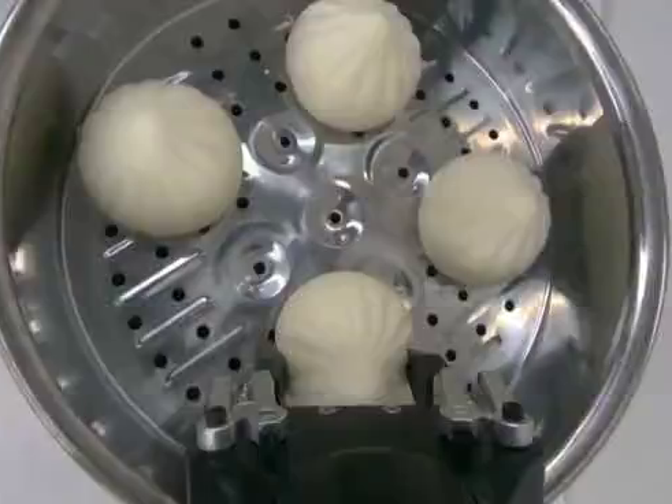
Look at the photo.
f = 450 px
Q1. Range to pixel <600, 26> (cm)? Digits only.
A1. 21.8

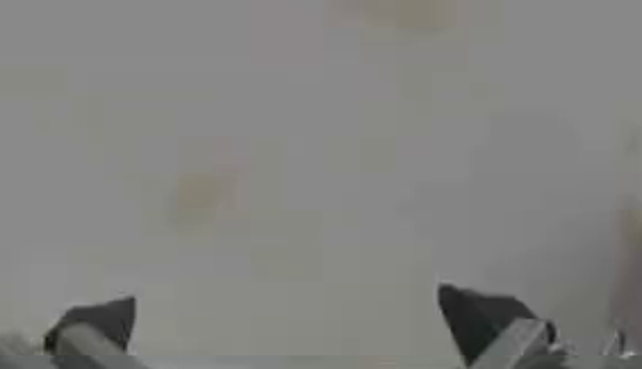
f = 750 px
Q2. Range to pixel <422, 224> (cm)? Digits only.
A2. 63.8

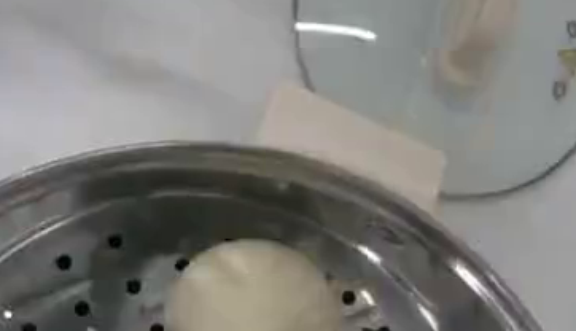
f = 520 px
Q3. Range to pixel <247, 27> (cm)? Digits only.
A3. 43.3

